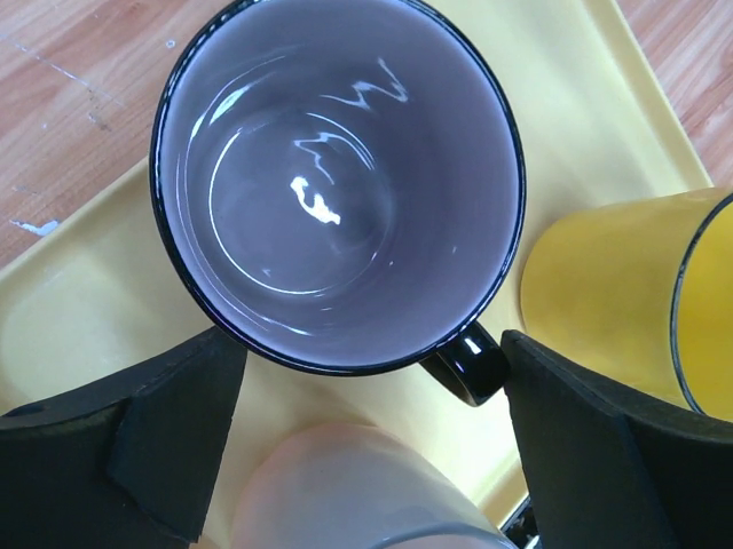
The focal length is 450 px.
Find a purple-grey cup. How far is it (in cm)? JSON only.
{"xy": [332, 172], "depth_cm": 15.9}
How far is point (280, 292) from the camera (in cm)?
16.2
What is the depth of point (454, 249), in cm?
12.9
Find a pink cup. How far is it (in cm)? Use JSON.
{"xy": [344, 492], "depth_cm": 13.0}
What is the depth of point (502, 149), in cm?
11.3
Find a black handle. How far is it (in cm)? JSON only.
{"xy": [467, 364], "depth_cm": 12.6}
